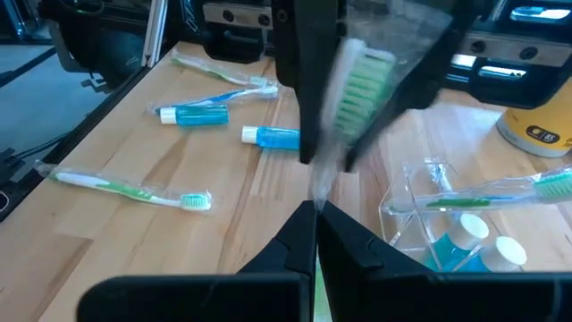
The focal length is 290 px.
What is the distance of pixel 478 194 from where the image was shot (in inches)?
9.91

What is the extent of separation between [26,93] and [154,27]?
1.782 meters

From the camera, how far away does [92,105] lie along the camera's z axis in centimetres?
166.5

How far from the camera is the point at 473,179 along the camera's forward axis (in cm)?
39.9

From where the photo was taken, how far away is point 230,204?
1.071 feet

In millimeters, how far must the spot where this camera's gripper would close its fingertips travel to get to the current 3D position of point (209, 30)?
122

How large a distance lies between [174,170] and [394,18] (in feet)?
1.018

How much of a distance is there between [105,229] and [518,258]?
1.193 feet

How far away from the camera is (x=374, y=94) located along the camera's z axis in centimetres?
9.8

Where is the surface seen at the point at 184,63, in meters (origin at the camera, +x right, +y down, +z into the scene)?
(-0.193, -0.174, 0.515)

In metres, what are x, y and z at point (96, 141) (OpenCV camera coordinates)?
(-0.252, -0.025, 0.367)

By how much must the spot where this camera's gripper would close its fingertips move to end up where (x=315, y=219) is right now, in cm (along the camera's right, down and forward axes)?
(-0.4, -0.1, -2.3)

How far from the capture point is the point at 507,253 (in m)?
0.211

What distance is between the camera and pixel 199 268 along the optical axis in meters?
0.274

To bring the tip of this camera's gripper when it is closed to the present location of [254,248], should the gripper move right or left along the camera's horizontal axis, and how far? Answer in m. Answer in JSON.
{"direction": "left", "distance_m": 0.049}

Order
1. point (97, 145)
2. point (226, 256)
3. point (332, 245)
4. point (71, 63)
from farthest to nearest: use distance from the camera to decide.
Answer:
1. point (71, 63)
2. point (97, 145)
3. point (226, 256)
4. point (332, 245)

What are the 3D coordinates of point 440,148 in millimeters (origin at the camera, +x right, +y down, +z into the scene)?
(224, -18, 435)

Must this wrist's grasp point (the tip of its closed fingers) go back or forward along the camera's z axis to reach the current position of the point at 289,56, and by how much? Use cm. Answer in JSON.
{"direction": "forward", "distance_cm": 3.1}

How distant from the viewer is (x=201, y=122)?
0.404 metres

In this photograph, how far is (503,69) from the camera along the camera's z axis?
0.140 metres

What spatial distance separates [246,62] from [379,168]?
26.9 centimetres

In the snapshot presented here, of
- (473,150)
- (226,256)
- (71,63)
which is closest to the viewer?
(226,256)

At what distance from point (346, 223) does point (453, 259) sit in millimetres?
206

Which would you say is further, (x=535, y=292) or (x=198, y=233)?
(x=198, y=233)

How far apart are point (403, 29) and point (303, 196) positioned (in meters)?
0.257

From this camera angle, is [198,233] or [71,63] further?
[71,63]

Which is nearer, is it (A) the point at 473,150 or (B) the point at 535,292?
(B) the point at 535,292
